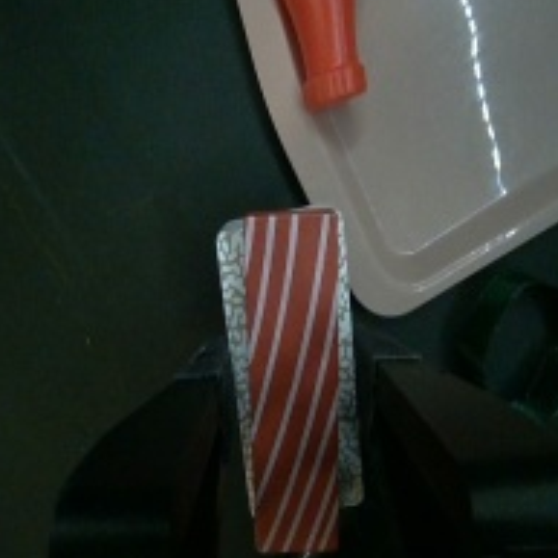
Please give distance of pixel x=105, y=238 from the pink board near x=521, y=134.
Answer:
19.2 cm
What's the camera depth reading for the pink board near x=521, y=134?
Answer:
21.2 cm
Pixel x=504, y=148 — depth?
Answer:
21.3 cm
